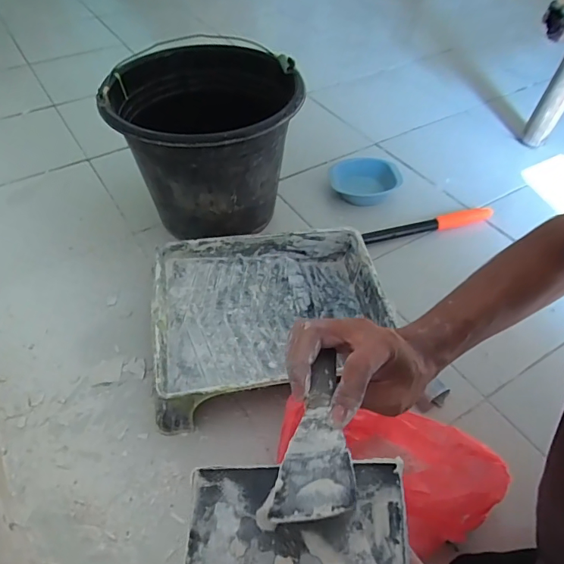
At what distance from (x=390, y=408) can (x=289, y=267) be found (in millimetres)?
464

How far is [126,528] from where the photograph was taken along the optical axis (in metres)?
0.540

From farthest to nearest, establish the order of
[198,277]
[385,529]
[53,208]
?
[53,208] > [198,277] > [385,529]

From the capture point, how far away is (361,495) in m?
0.258

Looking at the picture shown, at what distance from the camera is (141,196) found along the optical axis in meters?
0.945

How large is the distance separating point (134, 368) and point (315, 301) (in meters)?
0.301

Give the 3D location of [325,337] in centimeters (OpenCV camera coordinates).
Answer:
(3.2, 4.0, 33.2)

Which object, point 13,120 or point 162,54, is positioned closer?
point 162,54

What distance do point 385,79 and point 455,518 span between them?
4.092 feet

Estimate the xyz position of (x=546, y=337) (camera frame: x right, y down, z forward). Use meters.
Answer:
(0.410, 0.086, 0.712)

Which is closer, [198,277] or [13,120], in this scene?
[198,277]

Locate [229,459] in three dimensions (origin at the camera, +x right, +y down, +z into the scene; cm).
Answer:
(-6.8, 23.0, 59.6)

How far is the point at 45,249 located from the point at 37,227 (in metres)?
0.070

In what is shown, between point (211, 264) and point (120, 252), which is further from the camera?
point (120, 252)

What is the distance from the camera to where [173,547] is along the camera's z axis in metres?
0.524

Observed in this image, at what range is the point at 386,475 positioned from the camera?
0.259m

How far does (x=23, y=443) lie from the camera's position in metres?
0.606

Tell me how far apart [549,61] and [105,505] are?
5.002 ft

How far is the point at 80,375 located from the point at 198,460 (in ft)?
0.731

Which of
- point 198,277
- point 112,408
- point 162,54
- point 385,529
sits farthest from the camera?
point 162,54

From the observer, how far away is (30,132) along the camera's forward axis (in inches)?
43.52

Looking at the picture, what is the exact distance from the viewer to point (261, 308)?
2.349 ft

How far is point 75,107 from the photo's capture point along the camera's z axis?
1.181 meters
